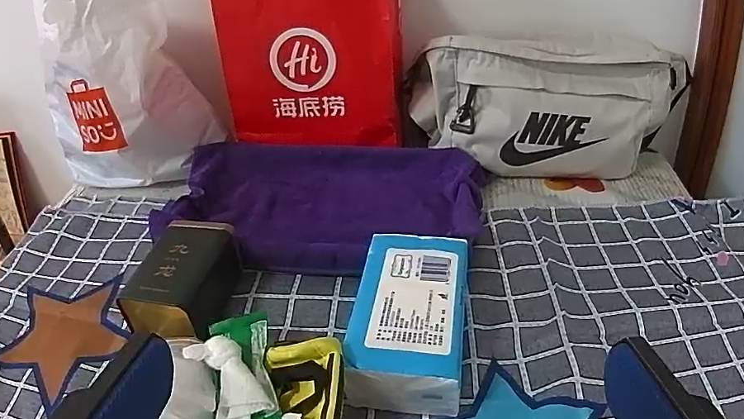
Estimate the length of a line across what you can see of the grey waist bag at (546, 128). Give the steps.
Real size ≈ 18.2 cm
Endpoints: (544, 178), (550, 39)
Size in pixels = √((550 - 544)² + (178 - 39)²) = 139 px
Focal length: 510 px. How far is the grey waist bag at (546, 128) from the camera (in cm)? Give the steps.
Depth = focal length · real size / size in pixels = 510 · 18.2 / 139 = 66.8 cm
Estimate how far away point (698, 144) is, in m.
0.734
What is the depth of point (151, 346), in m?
0.097
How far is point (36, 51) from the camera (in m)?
0.733
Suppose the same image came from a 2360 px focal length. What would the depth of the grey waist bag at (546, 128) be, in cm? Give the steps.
Depth = focal length · real size / size in pixels = 2360 · 18.2 / 139 = 309.0 cm
